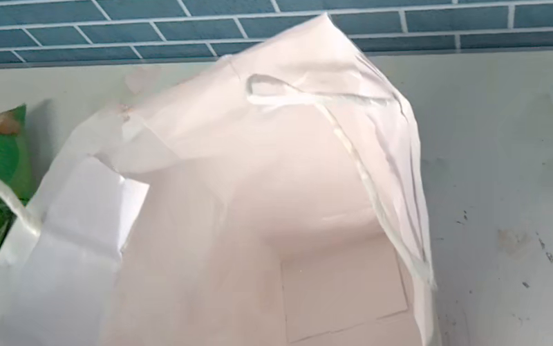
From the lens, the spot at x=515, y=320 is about 36.4 centimeters away.
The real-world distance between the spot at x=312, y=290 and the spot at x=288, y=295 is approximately 2.3 centimeters.
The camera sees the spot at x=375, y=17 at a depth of 52.8 centimeters.
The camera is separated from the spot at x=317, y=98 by 20.4 centimeters.
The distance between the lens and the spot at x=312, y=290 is 44.5 centimeters.
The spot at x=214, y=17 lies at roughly 60.8 centimeters from the camera.
